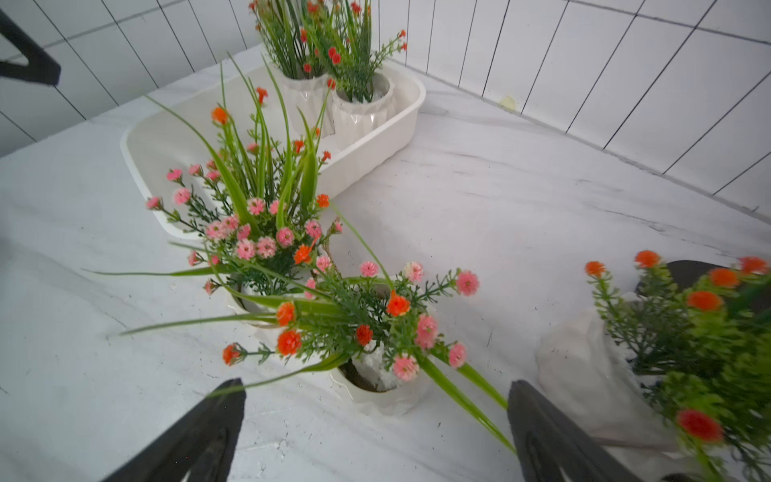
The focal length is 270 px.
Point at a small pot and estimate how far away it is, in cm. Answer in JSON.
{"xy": [357, 117], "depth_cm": 34.3}
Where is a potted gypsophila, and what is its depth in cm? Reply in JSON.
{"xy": [338, 27], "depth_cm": 29.3}
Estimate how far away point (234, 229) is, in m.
0.152
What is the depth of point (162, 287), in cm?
30.1
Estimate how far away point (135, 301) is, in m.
0.294
